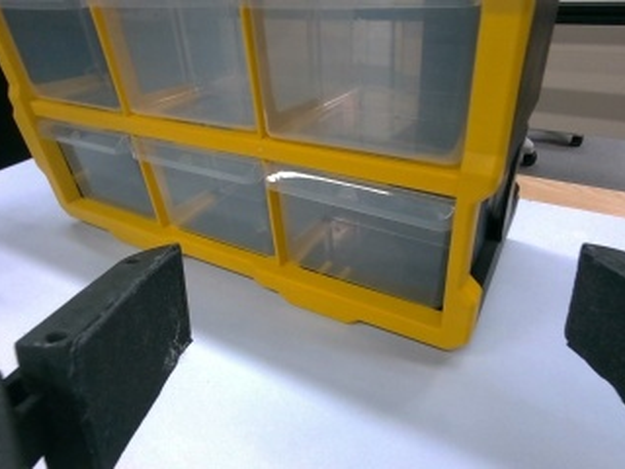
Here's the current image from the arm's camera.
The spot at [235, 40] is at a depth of 23.0 centimetres.
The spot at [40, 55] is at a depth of 33.4 centimetres.
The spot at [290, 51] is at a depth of 21.4 centimetres.
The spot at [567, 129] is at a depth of 124.7 centimetres.
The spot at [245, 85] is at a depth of 24.3 centimetres.
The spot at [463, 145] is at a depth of 18.7 centimetres.
